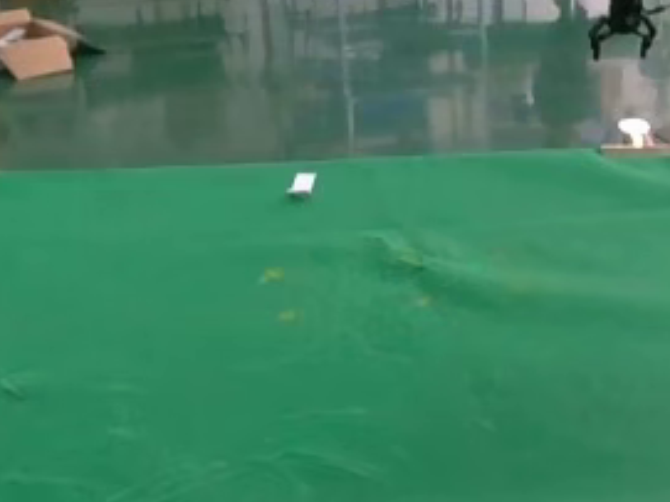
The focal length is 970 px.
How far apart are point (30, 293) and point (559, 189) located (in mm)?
453

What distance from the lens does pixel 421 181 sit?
0.89 metres

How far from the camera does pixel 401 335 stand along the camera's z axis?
65.0 centimetres

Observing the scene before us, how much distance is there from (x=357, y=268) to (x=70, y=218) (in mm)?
283

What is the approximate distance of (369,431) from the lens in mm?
558

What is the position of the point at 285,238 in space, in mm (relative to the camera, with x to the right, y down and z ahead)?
(-40, -11, 799)

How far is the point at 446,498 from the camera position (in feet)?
1.65

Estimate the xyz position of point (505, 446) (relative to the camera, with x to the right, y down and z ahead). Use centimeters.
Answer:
(9.3, 10.6, 53.9)

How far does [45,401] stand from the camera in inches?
23.90

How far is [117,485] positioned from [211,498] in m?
0.05

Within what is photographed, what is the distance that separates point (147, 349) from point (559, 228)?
0.34 m

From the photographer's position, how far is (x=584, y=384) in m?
0.59

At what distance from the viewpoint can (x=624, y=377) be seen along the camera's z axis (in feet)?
1.94

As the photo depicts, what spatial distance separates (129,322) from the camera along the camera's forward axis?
2.258 ft

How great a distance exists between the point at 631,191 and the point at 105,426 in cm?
49.8

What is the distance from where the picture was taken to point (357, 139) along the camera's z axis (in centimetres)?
314.6

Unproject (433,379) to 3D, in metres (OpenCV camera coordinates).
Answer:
(0.060, 0.078, 0.603)

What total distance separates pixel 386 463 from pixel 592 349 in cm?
17.0
